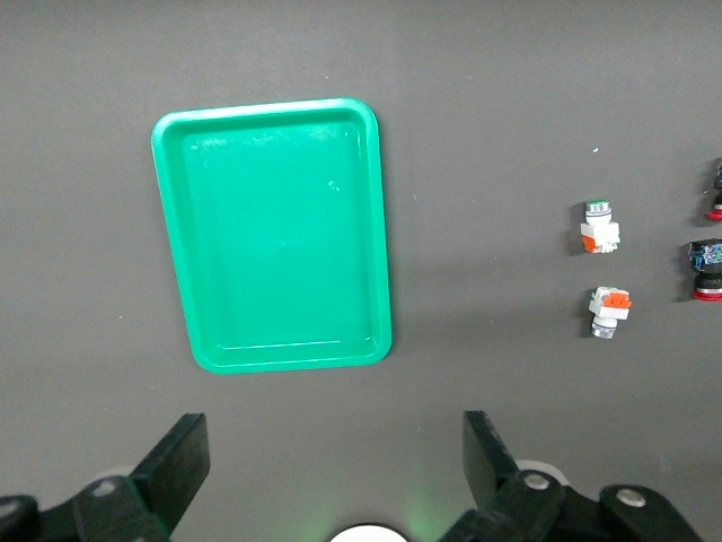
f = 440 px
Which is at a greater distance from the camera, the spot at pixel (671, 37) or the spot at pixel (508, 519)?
the spot at pixel (671, 37)

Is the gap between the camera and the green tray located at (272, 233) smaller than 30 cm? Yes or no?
no

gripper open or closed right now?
It's open, with the two black fingers spread well apart.

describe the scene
A green rectangular tray sits on a plain grey surface, left of centre. To its right are two small white-and-orange parts, with two darker parts with red bases near the right edge. Black gripper fingers show at the bottom, with a bright white round shape partly visible between them.

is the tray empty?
Yes, it's empty.

